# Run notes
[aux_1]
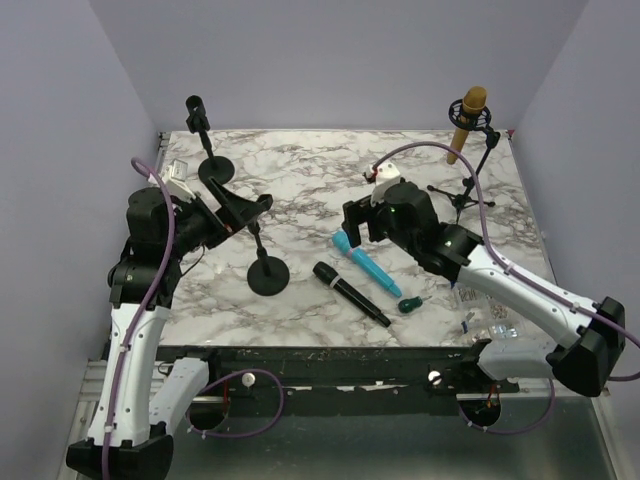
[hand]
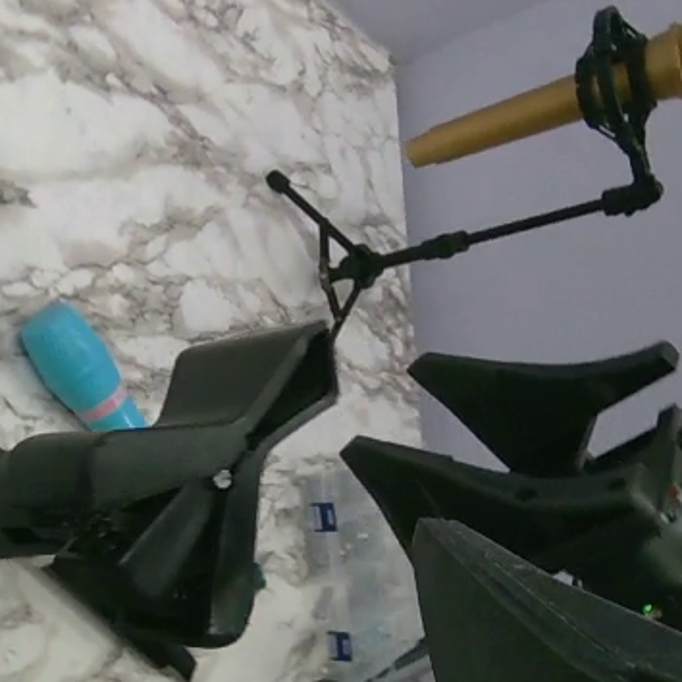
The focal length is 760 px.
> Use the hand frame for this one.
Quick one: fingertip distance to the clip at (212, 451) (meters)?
0.019 m
